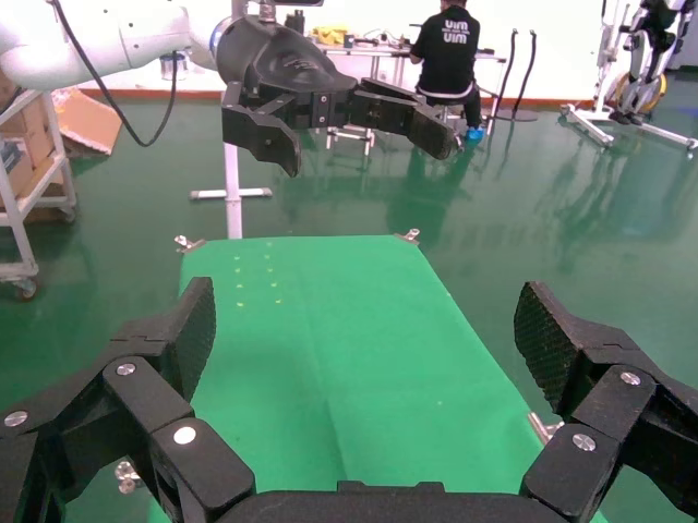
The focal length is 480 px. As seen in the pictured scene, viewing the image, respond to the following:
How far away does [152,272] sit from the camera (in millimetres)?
1830

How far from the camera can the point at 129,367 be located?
0.100 metres

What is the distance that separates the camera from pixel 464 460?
711mm

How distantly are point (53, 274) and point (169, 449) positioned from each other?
6.749ft

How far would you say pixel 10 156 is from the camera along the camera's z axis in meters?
1.597

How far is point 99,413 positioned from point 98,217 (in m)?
2.386

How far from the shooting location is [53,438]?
8.6 centimetres

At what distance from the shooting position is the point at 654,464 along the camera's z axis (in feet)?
0.318

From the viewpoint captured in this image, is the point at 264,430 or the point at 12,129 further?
the point at 12,129

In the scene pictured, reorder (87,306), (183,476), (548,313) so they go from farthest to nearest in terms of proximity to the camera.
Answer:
(87,306)
(548,313)
(183,476)

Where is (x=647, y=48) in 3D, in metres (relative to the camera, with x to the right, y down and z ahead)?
(2.038, -1.459, 3.282)

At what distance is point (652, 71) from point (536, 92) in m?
0.780

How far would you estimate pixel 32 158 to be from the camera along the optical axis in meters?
1.789

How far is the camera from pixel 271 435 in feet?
2.458

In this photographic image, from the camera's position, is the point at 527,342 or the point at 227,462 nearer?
the point at 227,462

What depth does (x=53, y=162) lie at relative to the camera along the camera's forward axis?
6.340ft

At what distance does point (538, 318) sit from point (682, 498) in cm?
5.3

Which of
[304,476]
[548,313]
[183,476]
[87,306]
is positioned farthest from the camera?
[87,306]

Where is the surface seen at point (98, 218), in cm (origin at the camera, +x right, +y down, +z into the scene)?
(-116.9, -20.1, 218.7)

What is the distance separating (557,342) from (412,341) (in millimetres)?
819

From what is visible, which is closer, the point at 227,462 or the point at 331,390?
the point at 227,462

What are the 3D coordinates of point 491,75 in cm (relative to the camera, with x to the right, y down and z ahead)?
(105.6, -138.3, 356.2)

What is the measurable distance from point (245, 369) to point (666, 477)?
82.8 cm
